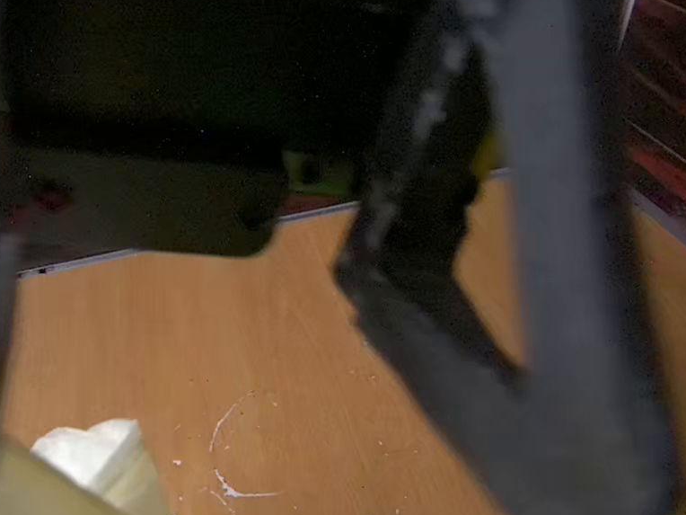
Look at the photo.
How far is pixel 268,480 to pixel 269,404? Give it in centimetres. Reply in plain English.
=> About 7.0 centimeters.
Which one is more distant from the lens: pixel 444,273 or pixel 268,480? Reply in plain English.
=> Pixel 268,480, I'd say.
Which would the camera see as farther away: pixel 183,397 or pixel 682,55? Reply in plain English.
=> Pixel 682,55 is more distant.
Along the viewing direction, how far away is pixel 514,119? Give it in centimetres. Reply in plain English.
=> The camera is 8.2 centimeters from pixel 514,119.
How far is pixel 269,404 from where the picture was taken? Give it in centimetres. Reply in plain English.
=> 49.2 centimeters.
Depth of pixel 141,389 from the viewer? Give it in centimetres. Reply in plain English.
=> Roughly 50.2 centimeters from the viewpoint.
